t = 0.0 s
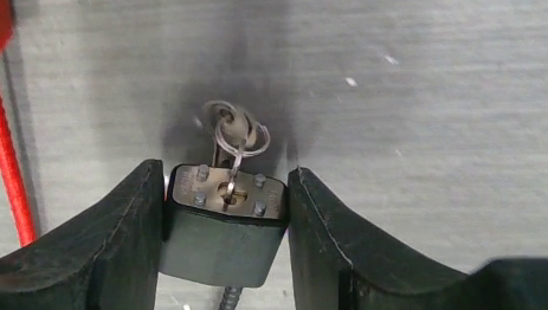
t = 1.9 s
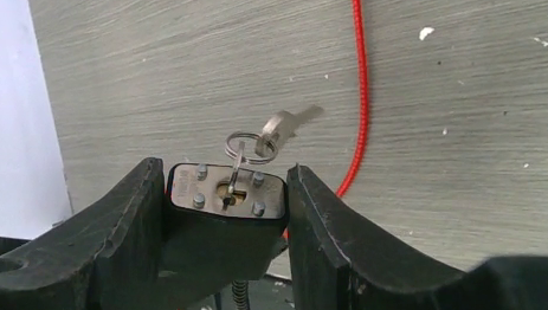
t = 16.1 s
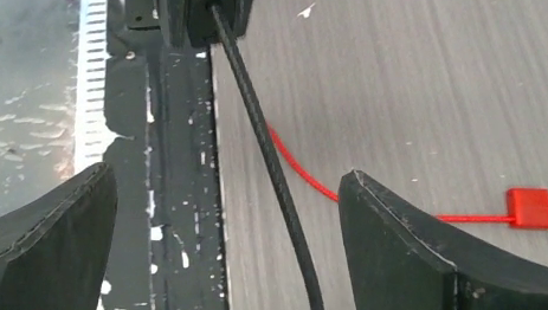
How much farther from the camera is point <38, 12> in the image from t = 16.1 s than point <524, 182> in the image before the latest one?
20.3 centimetres

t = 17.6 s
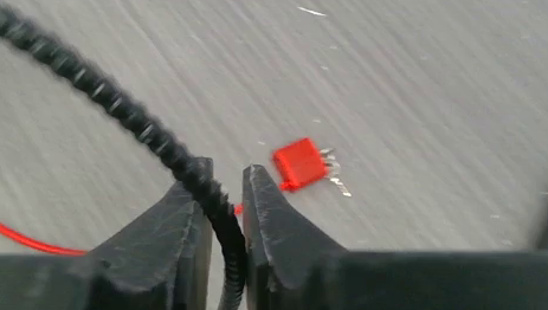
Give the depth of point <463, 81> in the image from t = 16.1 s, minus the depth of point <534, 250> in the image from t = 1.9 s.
18.9 centimetres

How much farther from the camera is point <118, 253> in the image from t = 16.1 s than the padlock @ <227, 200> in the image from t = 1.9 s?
29.7 centimetres

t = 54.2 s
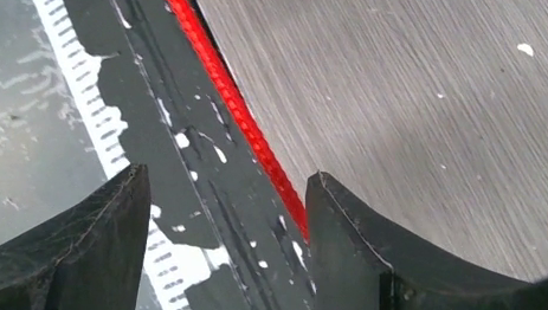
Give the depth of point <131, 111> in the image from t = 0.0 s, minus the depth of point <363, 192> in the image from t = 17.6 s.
-26.8 centimetres

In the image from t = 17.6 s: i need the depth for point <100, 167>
36.9 centimetres

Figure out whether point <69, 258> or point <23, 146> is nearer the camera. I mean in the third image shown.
point <69, 258>

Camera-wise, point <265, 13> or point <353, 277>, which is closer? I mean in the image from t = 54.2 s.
point <353, 277>

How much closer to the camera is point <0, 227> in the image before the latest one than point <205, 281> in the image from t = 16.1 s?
10.3 centimetres

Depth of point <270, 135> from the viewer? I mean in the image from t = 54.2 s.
39.0 centimetres

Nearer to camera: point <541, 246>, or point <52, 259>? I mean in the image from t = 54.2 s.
point <52, 259>

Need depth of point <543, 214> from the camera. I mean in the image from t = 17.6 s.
44.7 centimetres

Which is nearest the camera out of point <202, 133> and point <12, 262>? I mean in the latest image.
point <12, 262>

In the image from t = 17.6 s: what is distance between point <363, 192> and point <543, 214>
15.9 centimetres

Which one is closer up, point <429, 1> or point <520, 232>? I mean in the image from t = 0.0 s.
point <429, 1>

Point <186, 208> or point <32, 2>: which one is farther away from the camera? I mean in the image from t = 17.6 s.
point <32, 2>

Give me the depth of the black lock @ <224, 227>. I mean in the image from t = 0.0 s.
13.9 centimetres

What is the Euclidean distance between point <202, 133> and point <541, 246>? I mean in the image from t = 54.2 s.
24.9 centimetres

